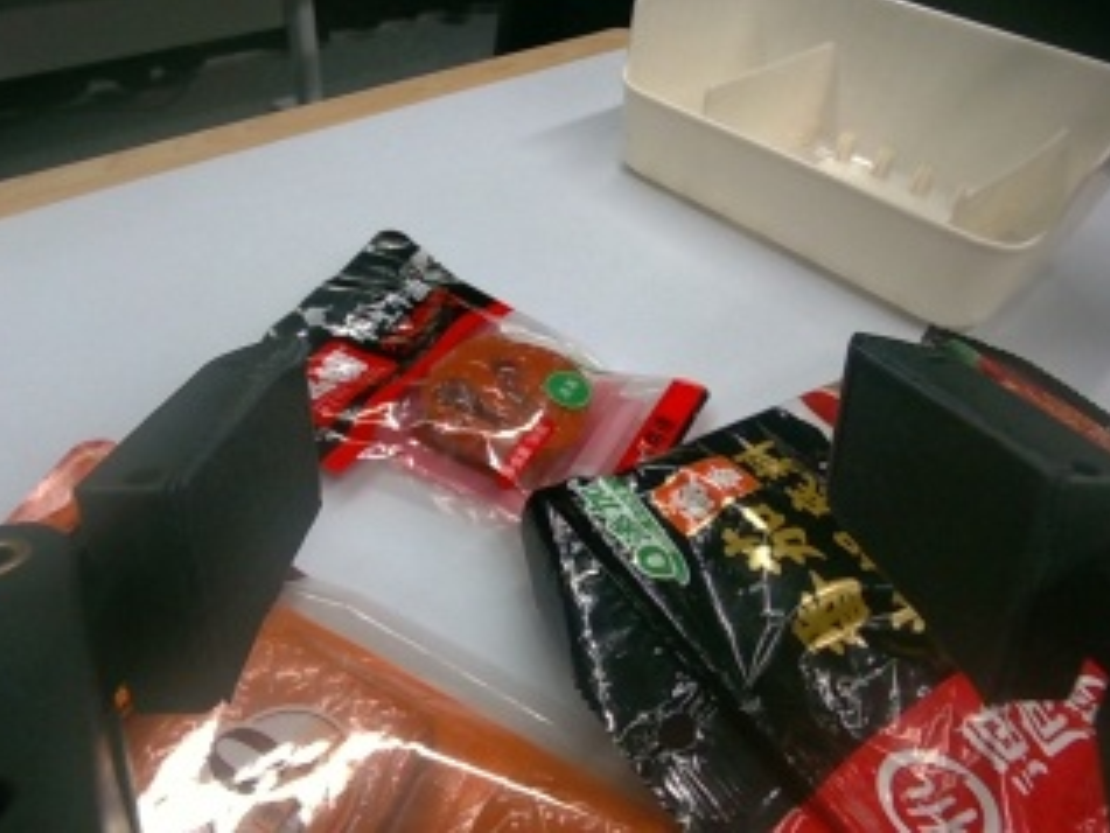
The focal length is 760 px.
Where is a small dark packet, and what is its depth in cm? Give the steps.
Pixel: (747, 645)
Endpoints: (652, 464), (818, 780)
Size in pixels = √((818 - 652)² + (780 - 464)²) = 357 px
Real size ≈ 9.4 cm
Depth = focal length · real size / size in pixels = 760 · 9.4 / 357 = 20.0 cm
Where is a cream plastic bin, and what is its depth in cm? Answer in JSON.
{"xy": [891, 134], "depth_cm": 44.2}
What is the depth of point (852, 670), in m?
0.193
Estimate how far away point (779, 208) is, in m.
0.371
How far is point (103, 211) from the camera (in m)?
0.364
